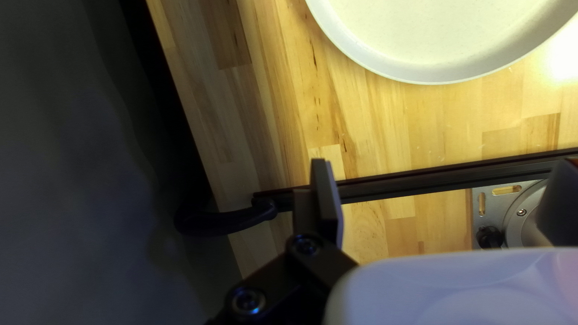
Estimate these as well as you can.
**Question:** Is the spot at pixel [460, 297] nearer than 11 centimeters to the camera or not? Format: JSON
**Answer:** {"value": true}

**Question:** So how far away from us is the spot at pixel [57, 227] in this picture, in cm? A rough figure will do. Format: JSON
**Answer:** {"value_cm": 34}

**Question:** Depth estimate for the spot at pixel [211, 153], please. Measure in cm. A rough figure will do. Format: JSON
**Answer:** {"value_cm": 43}

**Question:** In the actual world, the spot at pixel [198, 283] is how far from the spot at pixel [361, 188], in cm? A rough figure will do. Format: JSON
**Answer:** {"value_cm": 29}

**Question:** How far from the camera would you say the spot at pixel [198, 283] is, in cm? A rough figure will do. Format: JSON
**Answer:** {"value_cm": 55}

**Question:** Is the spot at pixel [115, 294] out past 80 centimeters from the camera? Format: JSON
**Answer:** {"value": false}

